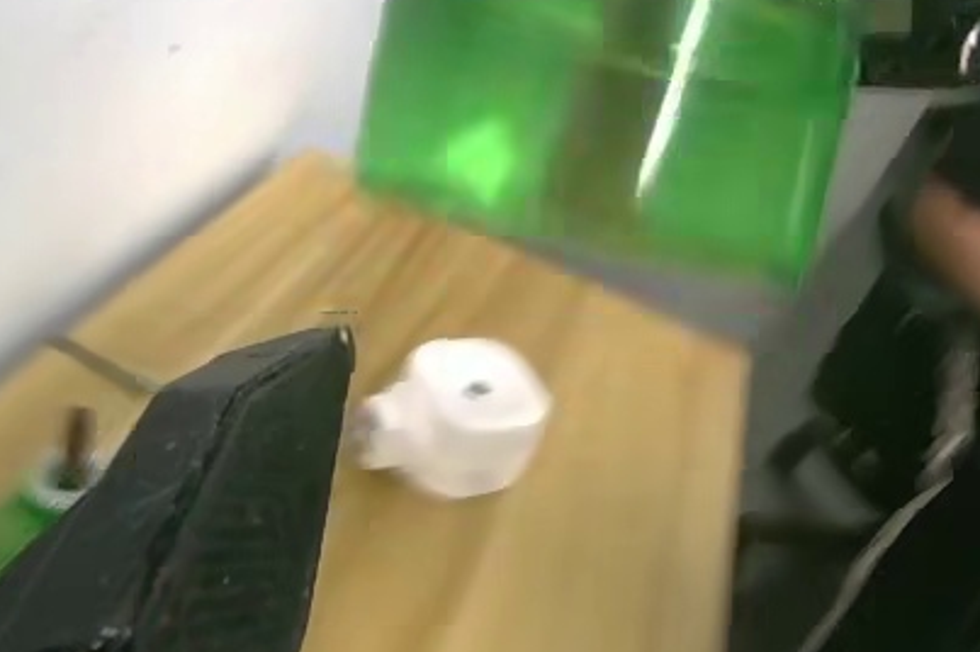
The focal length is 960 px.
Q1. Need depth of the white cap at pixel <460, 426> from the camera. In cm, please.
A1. Around 37.1 centimeters.

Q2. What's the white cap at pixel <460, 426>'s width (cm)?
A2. Around 6.5 centimeters.

